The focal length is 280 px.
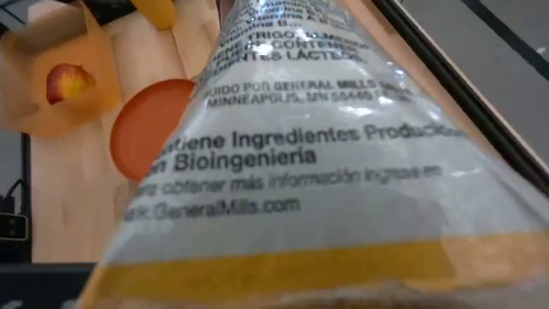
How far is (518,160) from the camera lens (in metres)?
0.382

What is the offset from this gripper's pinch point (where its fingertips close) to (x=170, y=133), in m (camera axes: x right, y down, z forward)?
(-0.186, -0.060, 0.372)

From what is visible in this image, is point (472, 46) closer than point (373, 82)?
No

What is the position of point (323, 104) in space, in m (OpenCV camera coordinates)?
(0.012, -0.012, 0.064)

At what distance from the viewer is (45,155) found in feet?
1.711

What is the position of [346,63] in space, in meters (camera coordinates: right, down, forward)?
(0.019, -0.024, 0.071)

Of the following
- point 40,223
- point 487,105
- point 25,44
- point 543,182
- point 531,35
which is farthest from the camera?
point 531,35

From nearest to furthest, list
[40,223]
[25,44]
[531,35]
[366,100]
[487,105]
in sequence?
[366,100] < [487,105] < [40,223] < [25,44] < [531,35]

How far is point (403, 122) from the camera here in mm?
62

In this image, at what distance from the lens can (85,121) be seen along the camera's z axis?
536 millimetres

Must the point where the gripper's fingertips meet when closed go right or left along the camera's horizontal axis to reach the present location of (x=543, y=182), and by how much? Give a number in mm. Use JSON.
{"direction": "right", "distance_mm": 348}

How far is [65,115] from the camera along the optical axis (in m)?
0.505

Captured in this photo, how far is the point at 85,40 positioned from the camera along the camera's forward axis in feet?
2.055

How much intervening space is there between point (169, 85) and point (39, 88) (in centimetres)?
31.5

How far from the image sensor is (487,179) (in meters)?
0.056

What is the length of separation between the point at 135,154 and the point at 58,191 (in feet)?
0.518

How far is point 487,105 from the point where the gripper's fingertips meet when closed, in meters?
0.448

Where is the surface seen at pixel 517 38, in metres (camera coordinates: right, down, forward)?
(1.244, -0.603, 1.402)

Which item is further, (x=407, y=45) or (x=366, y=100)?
(x=407, y=45)

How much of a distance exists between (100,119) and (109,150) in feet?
0.368

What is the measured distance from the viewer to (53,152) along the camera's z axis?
20.55 inches

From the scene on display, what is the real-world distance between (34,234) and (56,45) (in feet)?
1.400

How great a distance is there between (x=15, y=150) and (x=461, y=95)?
80.2 cm

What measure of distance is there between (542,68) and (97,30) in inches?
71.66

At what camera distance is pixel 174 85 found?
50.2cm

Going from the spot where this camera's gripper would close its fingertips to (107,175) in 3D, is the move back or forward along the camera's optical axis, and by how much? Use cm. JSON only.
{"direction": "forward", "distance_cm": 37.5}

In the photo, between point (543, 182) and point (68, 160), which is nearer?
point (543, 182)
